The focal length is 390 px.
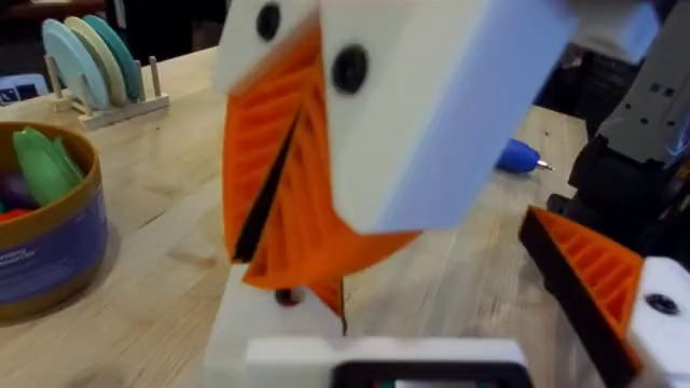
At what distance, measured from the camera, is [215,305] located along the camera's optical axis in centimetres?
32.7

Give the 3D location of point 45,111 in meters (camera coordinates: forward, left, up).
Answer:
(0.525, 0.396, 0.116)

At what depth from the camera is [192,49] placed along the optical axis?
8.471 ft

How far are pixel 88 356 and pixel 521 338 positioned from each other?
34.6 cm

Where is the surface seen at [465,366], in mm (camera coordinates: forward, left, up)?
(95, -30, -41)

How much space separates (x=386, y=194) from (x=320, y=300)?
0.190 feet

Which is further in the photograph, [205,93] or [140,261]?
[205,93]

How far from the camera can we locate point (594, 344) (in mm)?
143

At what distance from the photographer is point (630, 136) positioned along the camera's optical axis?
13.50 inches

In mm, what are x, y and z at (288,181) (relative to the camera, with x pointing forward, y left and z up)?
(122, 17, 5)

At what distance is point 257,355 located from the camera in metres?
0.096

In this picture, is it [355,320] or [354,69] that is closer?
[354,69]

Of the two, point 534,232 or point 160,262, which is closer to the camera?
point 534,232

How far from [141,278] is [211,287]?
0.195 feet

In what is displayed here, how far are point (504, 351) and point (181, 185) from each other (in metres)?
0.416

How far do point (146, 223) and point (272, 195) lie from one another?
0.312 m

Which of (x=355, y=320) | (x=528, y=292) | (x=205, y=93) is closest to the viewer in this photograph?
(x=355, y=320)

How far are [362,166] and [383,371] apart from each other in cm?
4.9

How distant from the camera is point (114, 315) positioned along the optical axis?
1.001 feet

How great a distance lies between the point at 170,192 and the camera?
1.425 feet

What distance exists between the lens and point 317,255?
115mm

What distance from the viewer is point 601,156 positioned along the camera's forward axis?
0.369 meters

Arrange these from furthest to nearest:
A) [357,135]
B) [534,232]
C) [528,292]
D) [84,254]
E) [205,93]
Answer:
[205,93] > [528,292] > [84,254] > [534,232] > [357,135]
